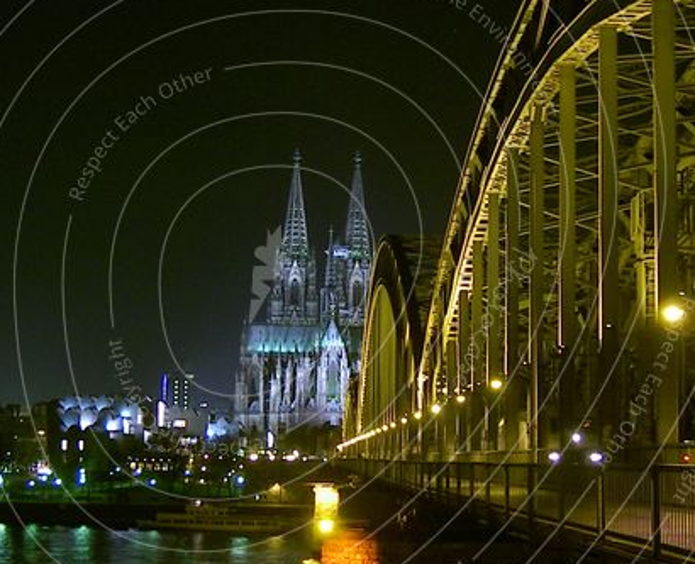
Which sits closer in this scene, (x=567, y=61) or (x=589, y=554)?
(x=589, y=554)

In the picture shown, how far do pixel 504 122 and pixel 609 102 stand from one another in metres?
15.8

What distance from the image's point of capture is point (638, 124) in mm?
53873

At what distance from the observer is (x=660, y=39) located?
3037 centimetres

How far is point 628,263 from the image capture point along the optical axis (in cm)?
5792

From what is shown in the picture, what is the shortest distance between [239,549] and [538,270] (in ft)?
123

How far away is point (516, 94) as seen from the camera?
164 feet

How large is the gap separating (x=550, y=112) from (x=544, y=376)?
36.6 ft

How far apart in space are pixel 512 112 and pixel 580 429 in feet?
60.5

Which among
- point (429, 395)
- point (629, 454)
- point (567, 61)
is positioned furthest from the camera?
point (429, 395)

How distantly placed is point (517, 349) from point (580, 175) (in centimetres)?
1351

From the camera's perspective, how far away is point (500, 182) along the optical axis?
175 feet

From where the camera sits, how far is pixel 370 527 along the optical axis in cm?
2679

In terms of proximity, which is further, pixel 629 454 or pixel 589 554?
pixel 629 454

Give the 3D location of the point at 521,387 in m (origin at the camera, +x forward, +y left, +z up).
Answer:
(45.66, -4.63, -2.81)

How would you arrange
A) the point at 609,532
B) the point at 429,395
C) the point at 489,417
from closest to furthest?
the point at 609,532, the point at 489,417, the point at 429,395

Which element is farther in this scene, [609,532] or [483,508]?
[483,508]

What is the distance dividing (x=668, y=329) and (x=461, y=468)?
1516cm

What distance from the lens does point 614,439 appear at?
29.3m

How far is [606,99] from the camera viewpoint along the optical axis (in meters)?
35.5

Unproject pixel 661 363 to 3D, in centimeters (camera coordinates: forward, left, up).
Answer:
(2811, -514, -134)

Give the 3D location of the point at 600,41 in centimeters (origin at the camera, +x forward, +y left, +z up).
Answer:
(3630, -533, 507)

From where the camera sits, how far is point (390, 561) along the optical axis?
24.1 metres
